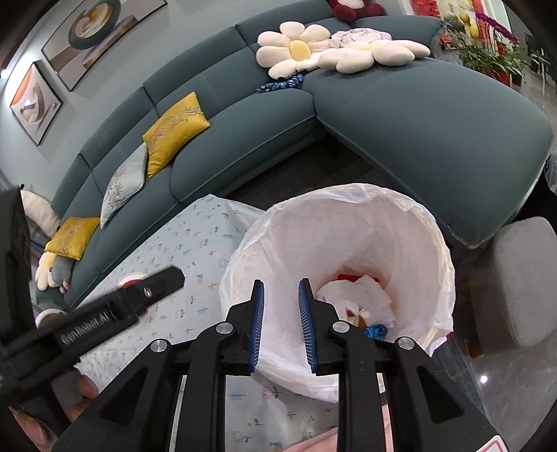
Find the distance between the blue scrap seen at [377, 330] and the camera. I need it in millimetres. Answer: 315 millimetres.
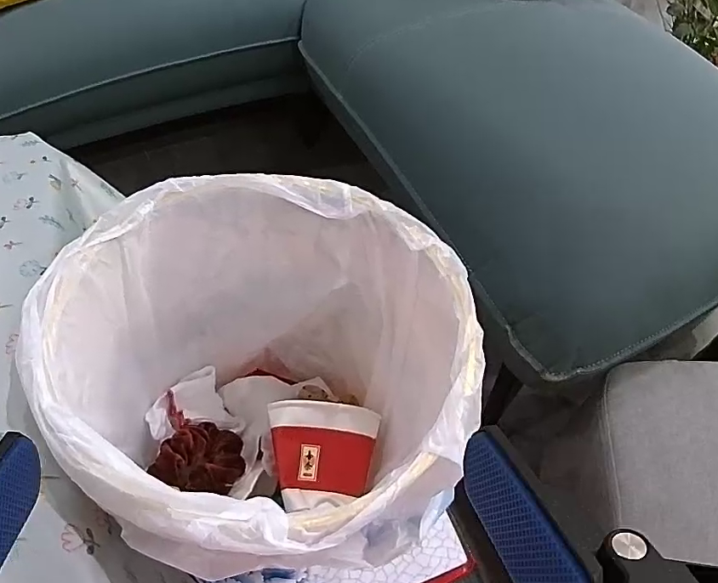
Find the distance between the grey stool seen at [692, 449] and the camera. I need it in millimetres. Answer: 458 millimetres.
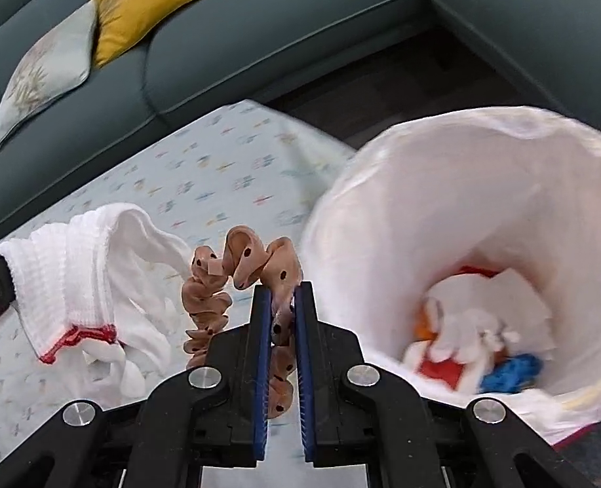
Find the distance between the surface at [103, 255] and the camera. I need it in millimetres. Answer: 151 millimetres.
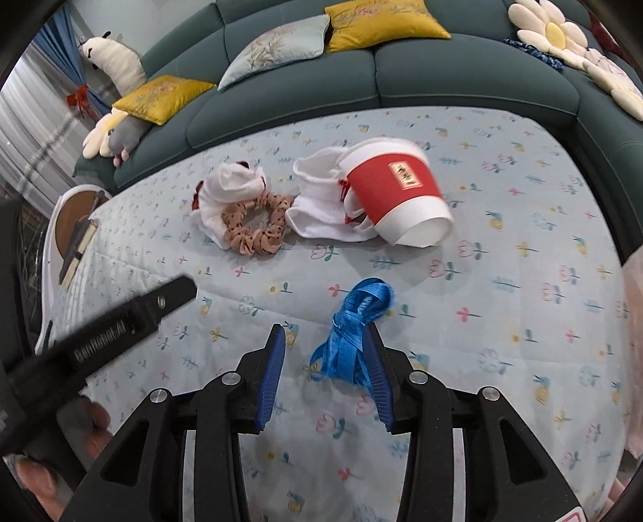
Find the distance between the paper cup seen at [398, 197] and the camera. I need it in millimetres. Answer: 154 millimetres.
